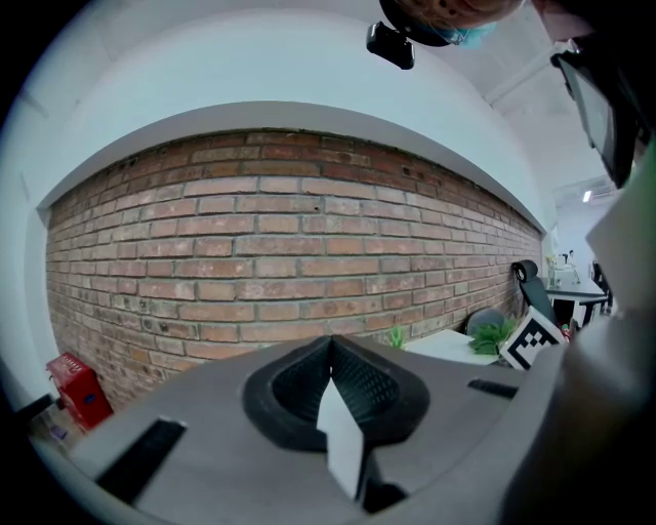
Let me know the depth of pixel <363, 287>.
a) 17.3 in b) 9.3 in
a) 17.3 in
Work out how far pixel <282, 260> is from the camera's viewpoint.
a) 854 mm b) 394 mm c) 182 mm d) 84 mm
b) 394 mm
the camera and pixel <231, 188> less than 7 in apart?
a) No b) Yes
a) No
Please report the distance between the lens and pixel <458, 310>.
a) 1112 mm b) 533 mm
b) 533 mm
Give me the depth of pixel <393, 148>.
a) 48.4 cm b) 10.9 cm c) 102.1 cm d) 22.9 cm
a) 48.4 cm
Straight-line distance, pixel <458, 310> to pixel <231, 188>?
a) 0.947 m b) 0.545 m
a) 0.947 m
